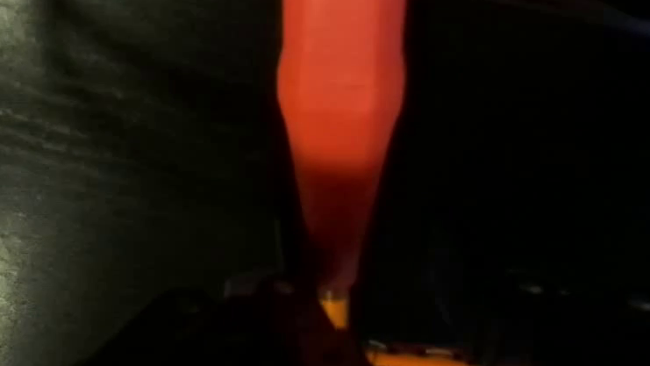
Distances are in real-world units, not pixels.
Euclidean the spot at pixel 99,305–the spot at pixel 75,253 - 1.9cm
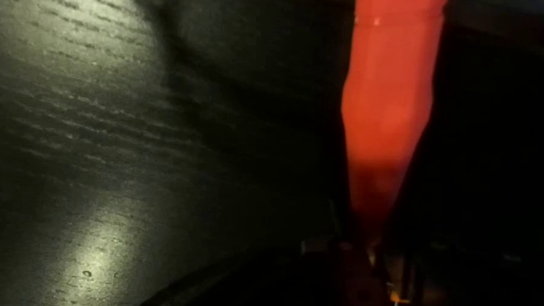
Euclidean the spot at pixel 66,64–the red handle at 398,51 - 11.4cm
